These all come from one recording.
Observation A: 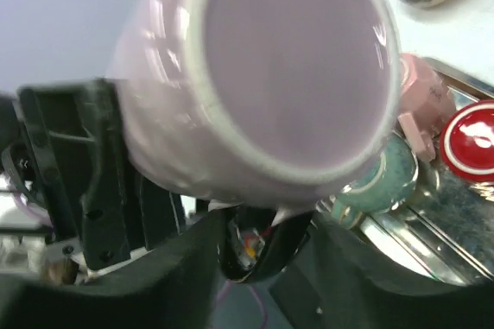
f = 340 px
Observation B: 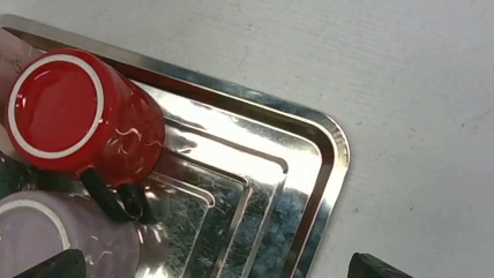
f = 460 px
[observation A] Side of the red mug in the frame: right.
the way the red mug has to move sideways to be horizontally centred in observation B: right.
